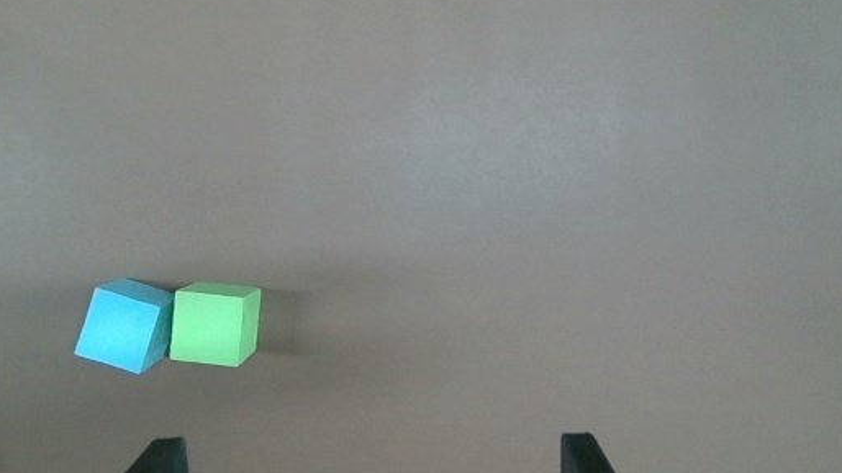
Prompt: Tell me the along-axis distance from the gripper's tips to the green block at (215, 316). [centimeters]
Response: Roughly 37 centimeters.

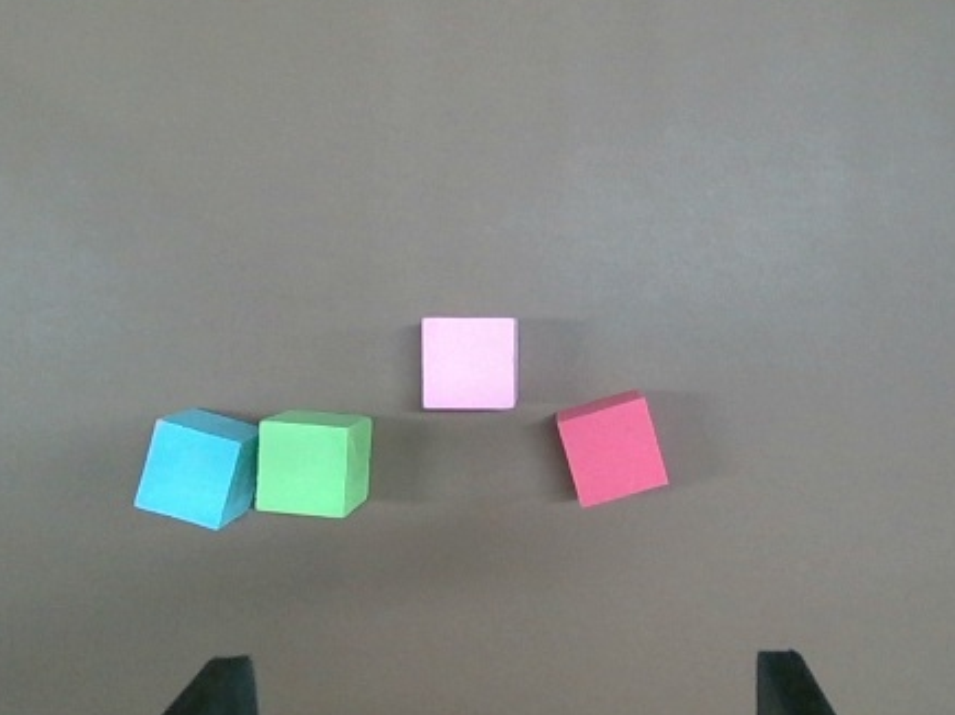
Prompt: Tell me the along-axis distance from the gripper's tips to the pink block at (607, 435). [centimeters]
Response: Roughly 39 centimeters.

